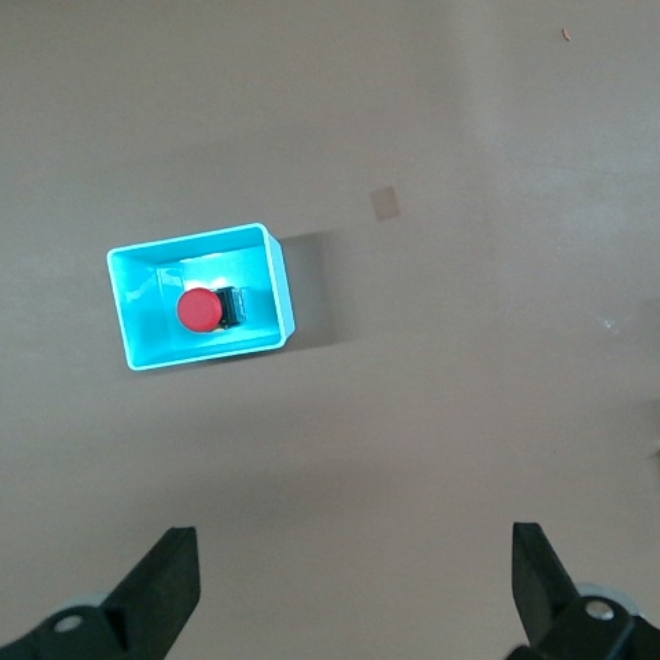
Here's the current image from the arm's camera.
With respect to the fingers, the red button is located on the left.
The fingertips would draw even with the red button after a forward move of 29.7 centimeters.
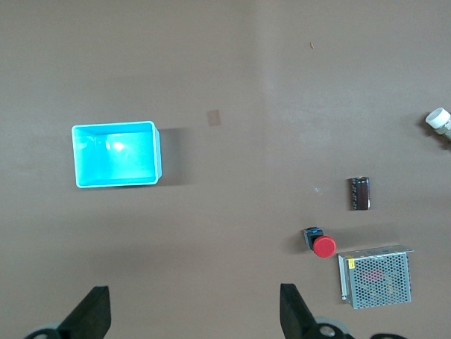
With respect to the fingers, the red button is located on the right.
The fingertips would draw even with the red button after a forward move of 32.6 centimeters.
